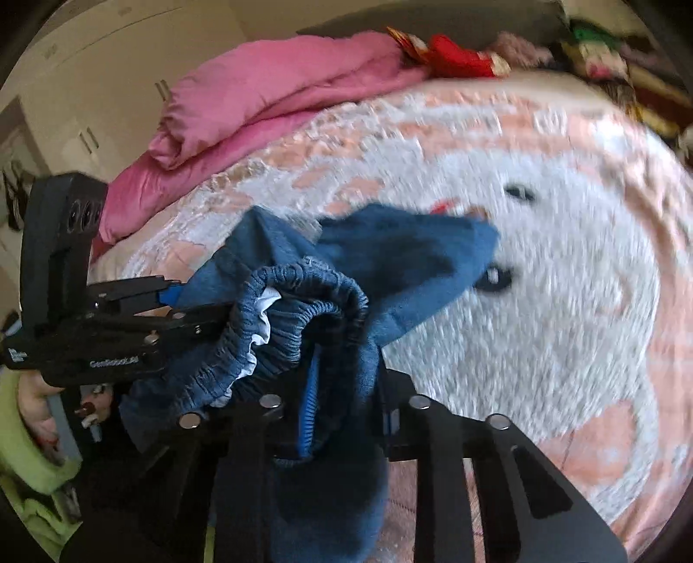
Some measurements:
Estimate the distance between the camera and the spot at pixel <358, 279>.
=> 13.3 centimeters
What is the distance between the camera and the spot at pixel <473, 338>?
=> 12.3 centimeters
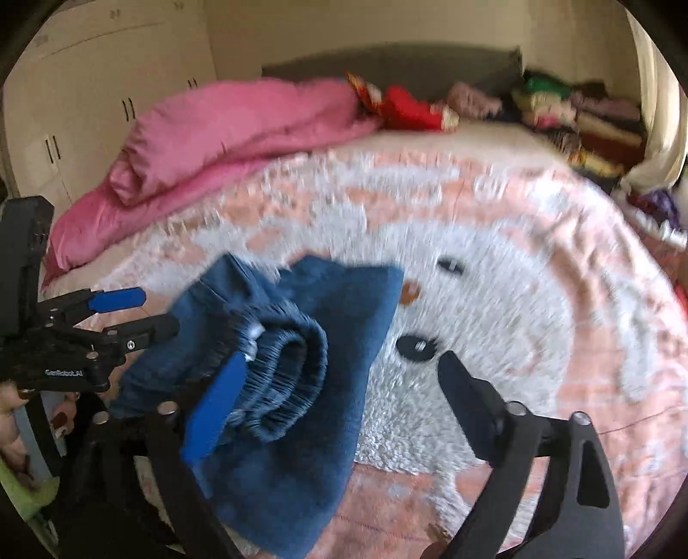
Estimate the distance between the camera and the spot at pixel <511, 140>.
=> 79.8 centimeters
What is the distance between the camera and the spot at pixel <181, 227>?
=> 42.1 centimeters
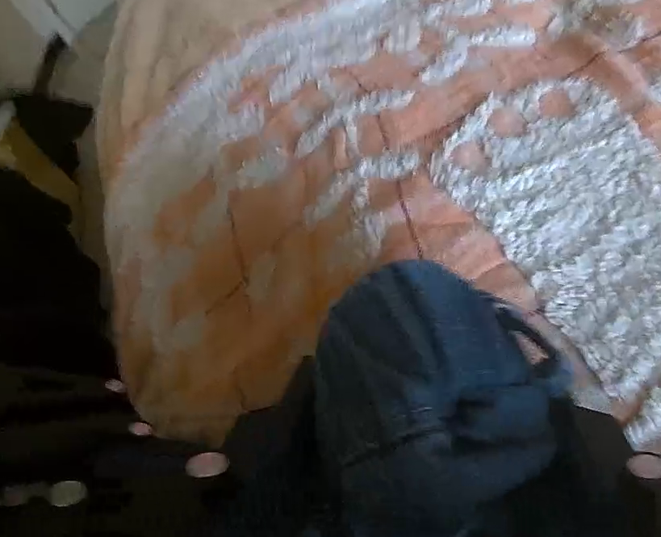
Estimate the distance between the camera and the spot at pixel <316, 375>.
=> 9.8 centimeters
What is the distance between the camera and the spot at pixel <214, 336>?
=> 18.8 centimeters
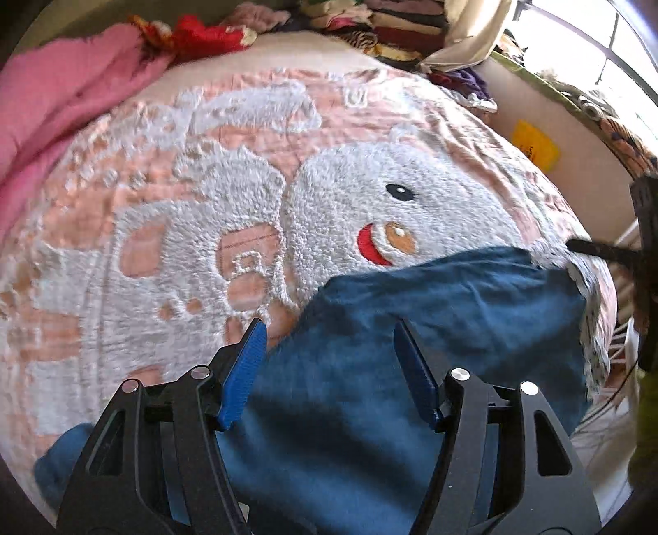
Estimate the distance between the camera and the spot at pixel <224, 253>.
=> 17.2 centimeters
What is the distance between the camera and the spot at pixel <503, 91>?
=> 104.0 centimeters
